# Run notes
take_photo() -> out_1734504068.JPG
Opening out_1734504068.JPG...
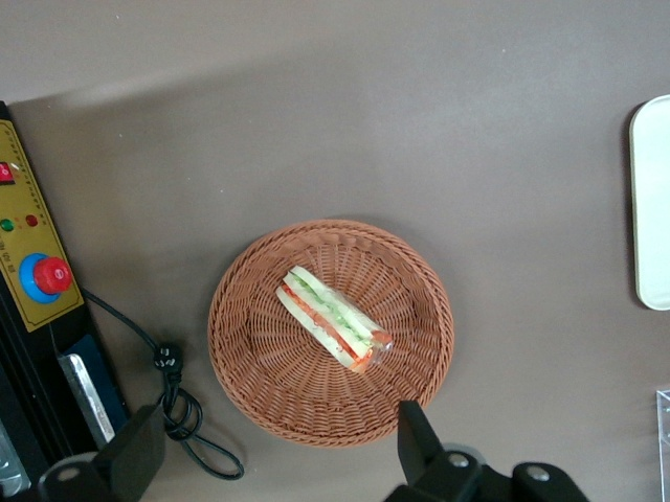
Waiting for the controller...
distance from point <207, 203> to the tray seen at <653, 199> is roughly 55.0 cm
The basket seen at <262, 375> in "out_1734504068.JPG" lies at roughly 53.2 cm from the camera.
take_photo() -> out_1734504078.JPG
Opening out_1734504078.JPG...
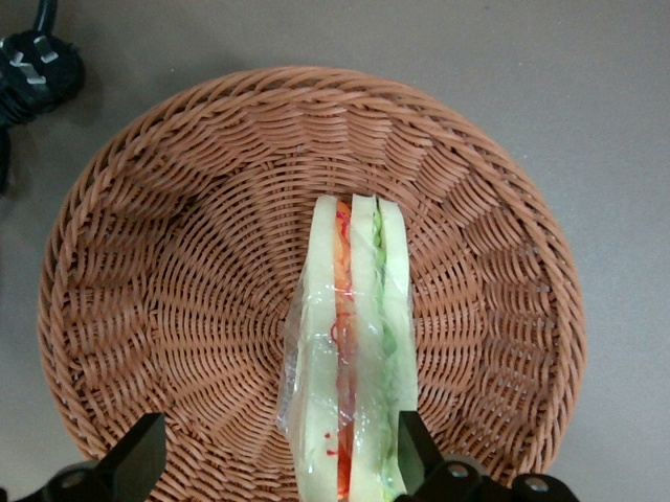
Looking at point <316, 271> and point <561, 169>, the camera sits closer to point <316, 271>.
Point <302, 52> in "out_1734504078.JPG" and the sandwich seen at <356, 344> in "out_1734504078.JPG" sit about 16.9 cm from each other.
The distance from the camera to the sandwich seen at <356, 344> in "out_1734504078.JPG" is 17.3 cm.
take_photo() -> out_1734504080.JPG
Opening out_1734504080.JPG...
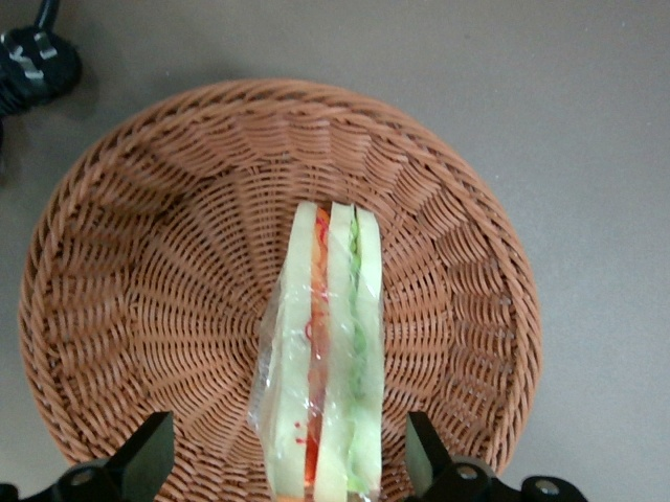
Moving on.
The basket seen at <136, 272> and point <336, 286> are 14.3 cm apart.
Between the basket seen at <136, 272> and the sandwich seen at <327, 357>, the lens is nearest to the sandwich.
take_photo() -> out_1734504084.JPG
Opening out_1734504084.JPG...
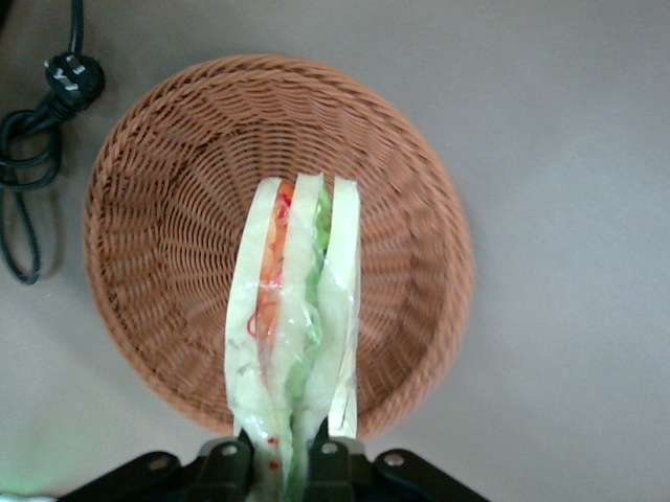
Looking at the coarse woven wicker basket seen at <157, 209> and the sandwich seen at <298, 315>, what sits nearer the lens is the sandwich.
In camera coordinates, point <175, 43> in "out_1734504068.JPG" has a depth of 46.5 cm.
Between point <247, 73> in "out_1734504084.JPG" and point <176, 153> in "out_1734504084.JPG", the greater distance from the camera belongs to point <176, 153> in "out_1734504084.JPG".
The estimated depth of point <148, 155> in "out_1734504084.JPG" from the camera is 30.3 cm.
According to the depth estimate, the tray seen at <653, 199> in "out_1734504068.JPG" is 49.7 cm from the camera.
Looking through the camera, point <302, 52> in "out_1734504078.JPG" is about 23.4 cm away.
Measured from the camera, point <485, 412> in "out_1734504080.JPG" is 23.3 cm away.
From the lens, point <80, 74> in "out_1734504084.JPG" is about 31.2 cm away.
